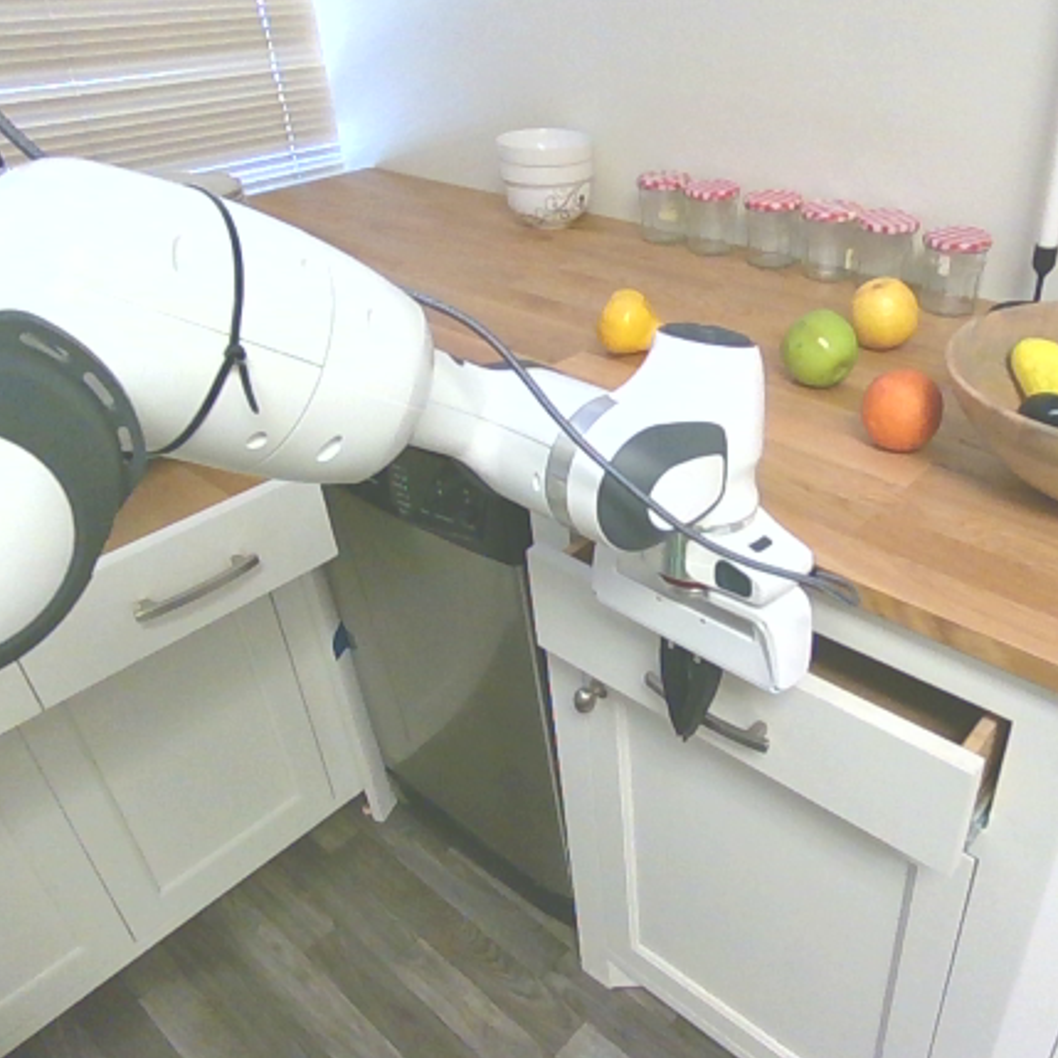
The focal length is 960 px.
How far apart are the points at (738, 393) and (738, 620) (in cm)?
17.2
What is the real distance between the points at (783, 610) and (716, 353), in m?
0.185
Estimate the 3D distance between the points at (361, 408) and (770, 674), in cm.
38.8
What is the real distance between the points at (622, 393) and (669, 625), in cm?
22.6
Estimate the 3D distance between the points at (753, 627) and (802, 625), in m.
0.035
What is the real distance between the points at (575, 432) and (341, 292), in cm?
21.7
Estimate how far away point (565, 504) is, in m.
0.597
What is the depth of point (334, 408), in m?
0.391
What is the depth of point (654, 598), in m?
0.758
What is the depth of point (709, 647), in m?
0.730
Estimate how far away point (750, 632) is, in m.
0.694
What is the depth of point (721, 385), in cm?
62.1
